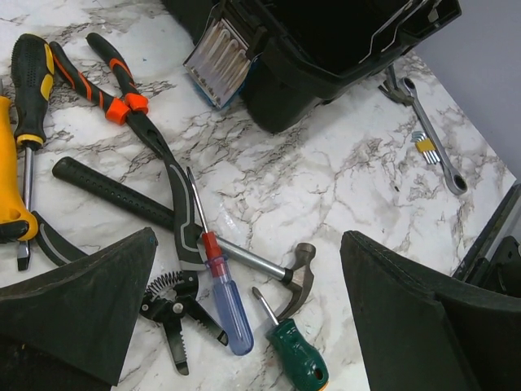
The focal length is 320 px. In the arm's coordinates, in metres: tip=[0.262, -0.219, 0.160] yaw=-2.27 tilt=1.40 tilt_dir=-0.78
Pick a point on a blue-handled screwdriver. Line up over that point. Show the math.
Blue-handled screwdriver: pixel (226, 303)
Spot straight below the gripper: (185, 295)
Error right in the picture ≈ 0.034 m
Error up in the picture ≈ -0.004 m
Picture right, in the arm's axes = (cos(yaw), sin(yaw)) = (cos(-2.27), sin(-2.27)) = (-0.644, -0.765)
Picture up, in the arm's axes = (-sin(yaw), cos(yaw)) = (0.765, -0.644)
Move = error right × picture right + error up × picture up = 0.034 × (-0.644, -0.765) + (-0.004) × (0.765, -0.644) = (-0.025, -0.023) m
Target = tip + move = (0.262, -0.219) + (-0.025, -0.023) = (0.237, -0.242) m
Length of the move = √((-0.025)² + (-0.023)²) = 0.034 m
Lined up already (within 0.02 m)? 0.034 ≥ 0.02, so no
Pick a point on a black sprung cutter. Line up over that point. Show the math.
Black sprung cutter: pixel (171, 305)
Spot straight below the gripper: (185, 295)
Error right in the picture ≈ -0.009 m
Error up in the picture ≈ -0.008 m
Picture right, in the arm's axes = (cos(yaw), sin(yaw)) = (cos(-2.27), sin(-2.27)) = (-0.644, -0.765)
Picture up, in the arm's axes = (-sin(yaw), cos(yaw)) = (0.765, -0.644)
Move = error right × picture right + error up × picture up = -0.009 × (-0.644, -0.765) + (-0.008) × (0.765, -0.644) = (0.000, 0.012) m
Target = tip + move = (0.262, -0.219) + (0.000, 0.012) = (0.262, -0.207) m
Length of the move = √(0.000² + 0.012²) = 0.012 m
Lined up already (within 0.02 m)? 0.012 < 0.02, so yes
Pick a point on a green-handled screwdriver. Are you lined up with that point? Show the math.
Green-handled screwdriver: pixel (297, 358)
Spot straight below the gripper: (185, 295)
Error right in the picture ≈ 0.094 m
Error up in the picture ≈ -0.044 m
Picture right, in the arm's axes = (cos(yaw), sin(yaw)) = (cos(-2.27), sin(-2.27)) = (-0.644, -0.765)
Picture up, in the arm's axes = (-sin(yaw), cos(yaw)) = (0.765, -0.644)
Move = error right × picture right + error up × picture up = 0.094 × (-0.644, -0.765) + (-0.044) × (0.765, -0.644) = (-0.094, -0.044) m
Target = tip + move = (0.262, -0.219) + (-0.094, -0.044) = (0.168, -0.263) m
Length of the move = √((-0.094)² + (-0.044)²) = 0.104 m
Lined up (within 0.02 m)? 0.104 ≥ 0.02, so no
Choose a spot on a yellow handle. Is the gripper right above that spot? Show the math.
Yellow handle: pixel (8, 175)
Spot straight below the gripper: (185, 295)
Error right in the picture ≈ -0.138 m
Error up in the picture ≈ 0.069 m
Picture right, in the arm's axes = (cos(yaw), sin(yaw)) = (cos(-2.27), sin(-2.27)) = (-0.644, -0.765)
Picture up, in the arm's axes = (-sin(yaw), cos(yaw)) = (0.765, -0.644)
Move = error right × picture right + error up × picture up = -0.138 × (-0.644, -0.765) + 0.069 × (0.765, -0.644) = (0.142, 0.061) m
Target = tip + move = (0.262, -0.219) + (0.142, 0.061) = (0.404, -0.158) m
Length of the move = √(0.142² + 0.061²) = 0.155 m
Lined up (within 0.02 m)? 0.155 ≥ 0.02, so no
